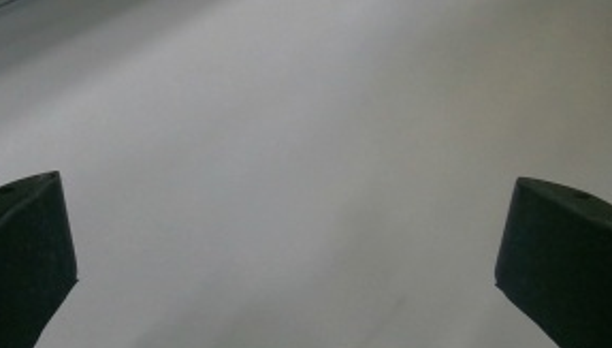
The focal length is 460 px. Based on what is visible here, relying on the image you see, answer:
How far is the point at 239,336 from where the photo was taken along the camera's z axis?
13.0cm

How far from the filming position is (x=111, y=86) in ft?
0.59

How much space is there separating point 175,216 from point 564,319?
0.11m

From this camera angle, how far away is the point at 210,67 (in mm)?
194

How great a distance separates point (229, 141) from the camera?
17.1cm

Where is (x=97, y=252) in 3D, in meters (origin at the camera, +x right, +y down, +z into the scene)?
(-0.066, 0.025, 0.138)

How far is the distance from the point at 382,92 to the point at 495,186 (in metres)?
0.06

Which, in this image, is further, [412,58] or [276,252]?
[412,58]

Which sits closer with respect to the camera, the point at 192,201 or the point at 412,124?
the point at 192,201

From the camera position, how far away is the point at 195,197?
0.15m

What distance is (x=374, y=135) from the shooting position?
0.603 ft

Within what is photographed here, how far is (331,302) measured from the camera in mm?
141

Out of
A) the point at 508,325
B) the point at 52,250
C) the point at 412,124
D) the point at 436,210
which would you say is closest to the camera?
the point at 52,250

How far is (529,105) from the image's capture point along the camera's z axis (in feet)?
0.68

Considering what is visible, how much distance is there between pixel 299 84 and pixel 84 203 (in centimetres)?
9.7

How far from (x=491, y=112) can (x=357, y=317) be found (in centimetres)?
10.9

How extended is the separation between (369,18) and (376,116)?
0.06m

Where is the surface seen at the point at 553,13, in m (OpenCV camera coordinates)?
(0.120, -0.078, 0.247)

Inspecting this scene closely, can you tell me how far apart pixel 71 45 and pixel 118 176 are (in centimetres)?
7.3

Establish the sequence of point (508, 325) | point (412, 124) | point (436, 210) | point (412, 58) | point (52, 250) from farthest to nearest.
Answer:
point (412, 58) → point (412, 124) → point (436, 210) → point (508, 325) → point (52, 250)

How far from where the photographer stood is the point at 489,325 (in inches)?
5.67

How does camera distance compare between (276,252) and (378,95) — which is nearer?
(276,252)

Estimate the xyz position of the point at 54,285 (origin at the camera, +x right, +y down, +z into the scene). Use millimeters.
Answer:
(-49, 22, 84)
